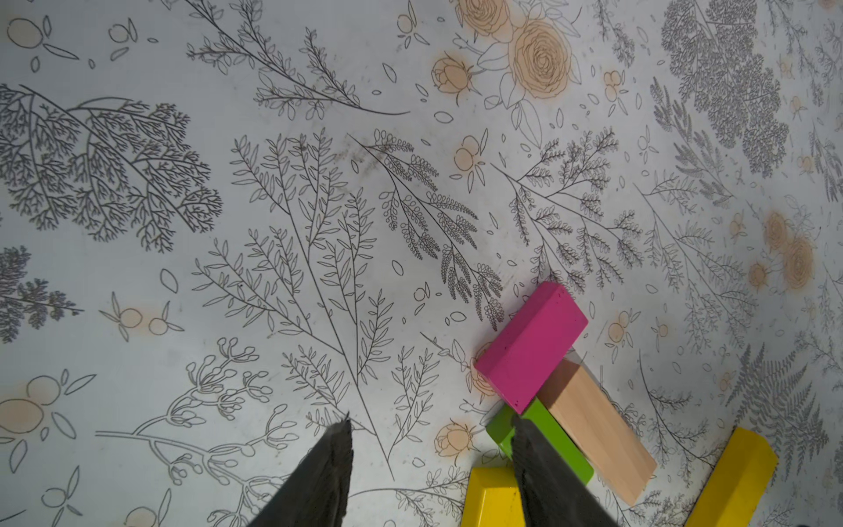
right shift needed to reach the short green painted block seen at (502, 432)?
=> Yes
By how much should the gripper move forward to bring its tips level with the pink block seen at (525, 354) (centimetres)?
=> 5.3
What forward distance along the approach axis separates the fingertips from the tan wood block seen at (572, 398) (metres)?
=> 0.050
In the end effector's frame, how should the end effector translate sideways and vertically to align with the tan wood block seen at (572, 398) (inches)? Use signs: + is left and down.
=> -3.2, 1.8
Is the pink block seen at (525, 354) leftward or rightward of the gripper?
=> right
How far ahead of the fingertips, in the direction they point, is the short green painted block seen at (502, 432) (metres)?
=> 0.037
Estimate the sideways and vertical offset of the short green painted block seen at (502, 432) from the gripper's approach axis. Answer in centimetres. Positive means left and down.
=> -4.0, 5.3
